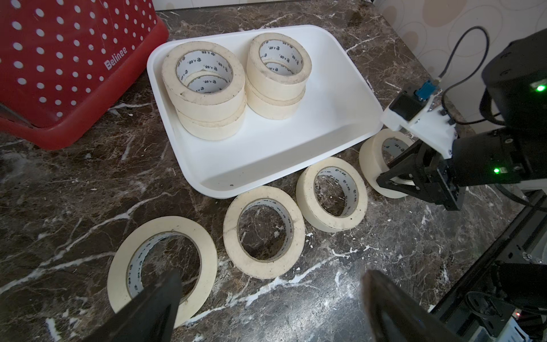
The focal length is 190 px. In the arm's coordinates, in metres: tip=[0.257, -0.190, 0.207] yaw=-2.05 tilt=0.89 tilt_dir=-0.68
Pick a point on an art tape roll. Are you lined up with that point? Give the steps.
Art tape roll: at (268, 196)
Spot straight below the gripper: (241, 265)
Gap right in the image ≈ 0.034 m
Gap up in the image ≈ 0.086 m
Image right, in the arm's axes = (cos(yaw), sin(yaw)) = (cos(-2.05), sin(-2.05)) = (-0.461, -0.887)
Image up, in the arm's axes = (-sin(yaw), cos(yaw)) = (0.887, -0.461)
Move = gap right × image right + gap up × image up = 0.034 × (-0.461, -0.887) + 0.086 × (0.887, -0.461) = (0.061, -0.070) m
Target = tip + move = (0.257, -0.190) + (0.061, -0.070) = (0.318, -0.260) m
Length of the move = √(0.061² + (-0.070)²) = 0.093 m
Lined up (within 0.02 m)? 0.093 ≥ 0.02, so no
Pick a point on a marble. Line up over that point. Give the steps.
Marble: at (78, 195)
Spot straight below the gripper: (241, 265)
Gap right in the image ≈ -0.221 m
Gap up in the image ≈ 0.083 m
Image right, in the arm's axes = (cos(yaw), sin(yaw)) = (cos(-2.05), sin(-2.05)) = (-0.461, -0.887)
Image up, in the arm's axes = (-sin(yaw), cos(yaw)) = (0.887, -0.461)
Move = gap right × image right + gap up × image up = -0.221 × (-0.461, -0.887) + 0.083 × (0.887, -0.461) = (0.176, 0.158) m
Target = tip + move = (0.257, -0.190) + (0.176, 0.158) = (0.433, -0.032) m
Length of the move = √(0.176² + 0.158²) = 0.237 m
Lined up before moving (within 0.02 m)? 0.237 ≥ 0.02, so no
